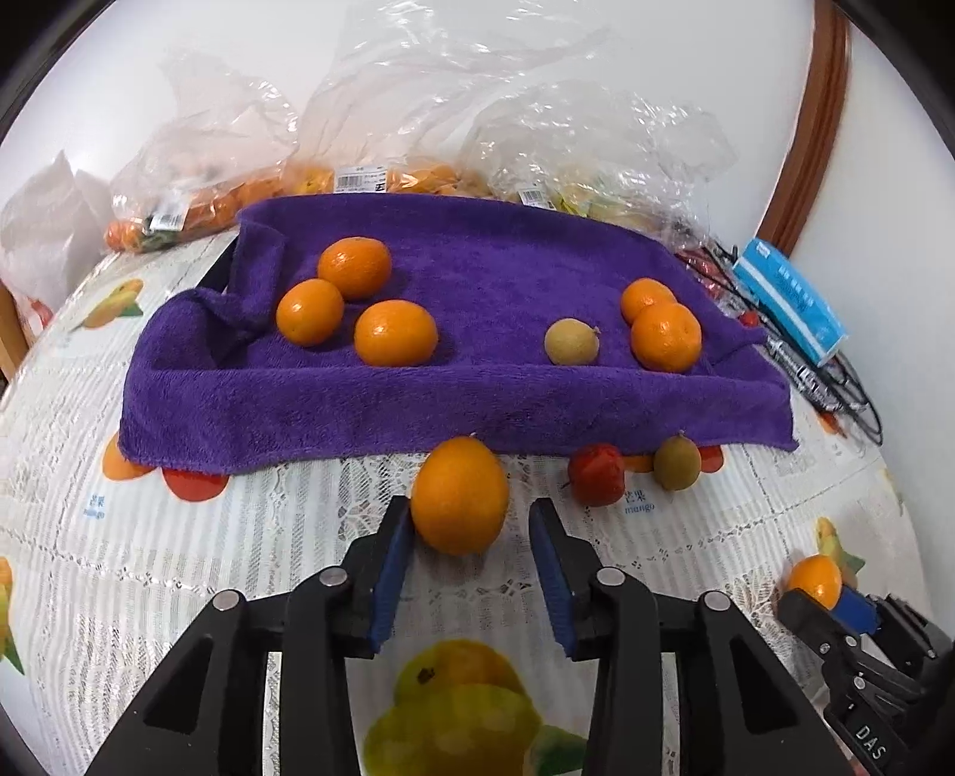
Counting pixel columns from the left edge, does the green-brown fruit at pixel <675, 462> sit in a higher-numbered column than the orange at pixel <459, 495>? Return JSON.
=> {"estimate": "yes"}
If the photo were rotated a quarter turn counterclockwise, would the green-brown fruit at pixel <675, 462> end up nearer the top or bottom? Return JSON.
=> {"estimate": "top"}
